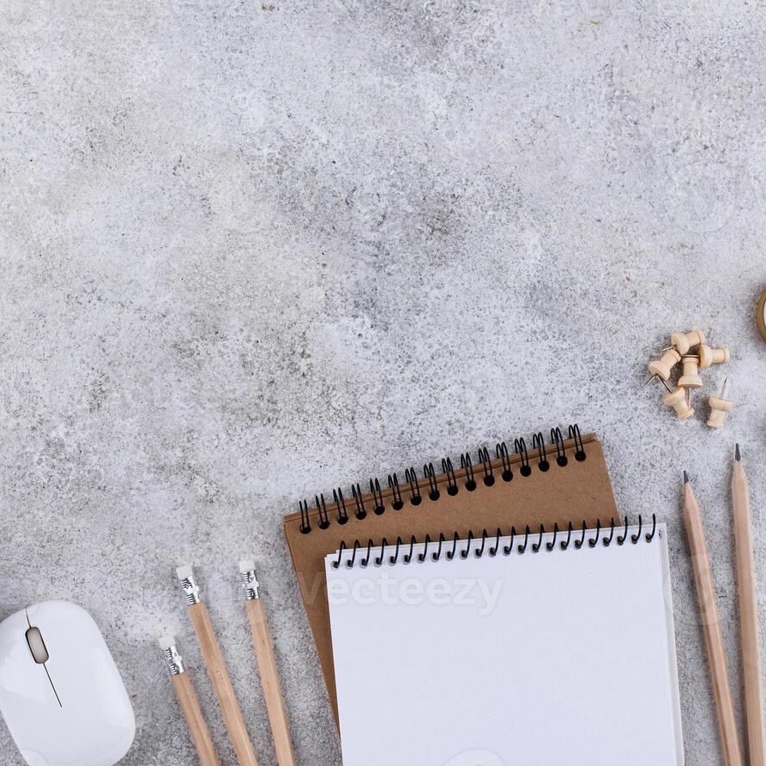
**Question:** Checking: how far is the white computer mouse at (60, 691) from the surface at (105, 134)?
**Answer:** 0.252 m

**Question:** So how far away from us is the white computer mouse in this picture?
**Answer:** 0.441 m

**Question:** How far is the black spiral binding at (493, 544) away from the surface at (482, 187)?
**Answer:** 0.165 m

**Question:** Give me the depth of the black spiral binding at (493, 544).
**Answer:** 0.465 m

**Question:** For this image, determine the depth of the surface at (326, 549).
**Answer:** 0.474 m

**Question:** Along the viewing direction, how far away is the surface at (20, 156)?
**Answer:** 0.483 m

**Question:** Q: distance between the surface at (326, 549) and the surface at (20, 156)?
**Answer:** 0.231 m

